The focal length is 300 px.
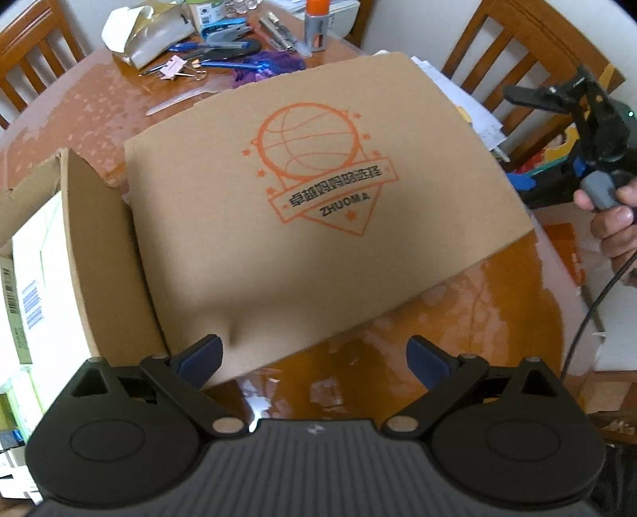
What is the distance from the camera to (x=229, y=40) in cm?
28.5

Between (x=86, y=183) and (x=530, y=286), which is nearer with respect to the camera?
(x=86, y=183)

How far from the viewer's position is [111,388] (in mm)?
66

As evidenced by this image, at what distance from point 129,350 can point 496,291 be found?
276 millimetres

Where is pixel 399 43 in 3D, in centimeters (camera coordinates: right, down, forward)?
(30.1, -81.0, 81.8)

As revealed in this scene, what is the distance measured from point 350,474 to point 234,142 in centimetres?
22.3

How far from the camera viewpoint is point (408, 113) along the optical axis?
22.3 centimetres

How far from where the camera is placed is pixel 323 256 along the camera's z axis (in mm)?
193

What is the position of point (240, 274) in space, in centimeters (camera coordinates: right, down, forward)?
(-4.9, 0.5, 18.9)

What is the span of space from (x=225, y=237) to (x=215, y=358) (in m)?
0.094

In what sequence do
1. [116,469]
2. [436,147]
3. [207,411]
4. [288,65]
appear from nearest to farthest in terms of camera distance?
[116,469], [207,411], [436,147], [288,65]

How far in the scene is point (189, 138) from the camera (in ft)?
0.686

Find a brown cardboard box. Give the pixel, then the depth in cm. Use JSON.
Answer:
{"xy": [303, 222], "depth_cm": 19.6}

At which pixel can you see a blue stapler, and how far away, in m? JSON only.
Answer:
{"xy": [223, 30], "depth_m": 0.277}

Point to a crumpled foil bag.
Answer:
(151, 31)

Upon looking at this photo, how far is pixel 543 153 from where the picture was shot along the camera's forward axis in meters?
0.487

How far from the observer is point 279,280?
0.189 m

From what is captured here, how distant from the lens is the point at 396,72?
23.7 centimetres

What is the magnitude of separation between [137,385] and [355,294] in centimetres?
14.1

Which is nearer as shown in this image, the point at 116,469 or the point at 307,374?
the point at 116,469

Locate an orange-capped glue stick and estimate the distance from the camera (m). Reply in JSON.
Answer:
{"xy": [316, 24], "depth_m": 0.257}

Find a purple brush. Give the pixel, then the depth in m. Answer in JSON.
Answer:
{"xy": [262, 65], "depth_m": 0.265}
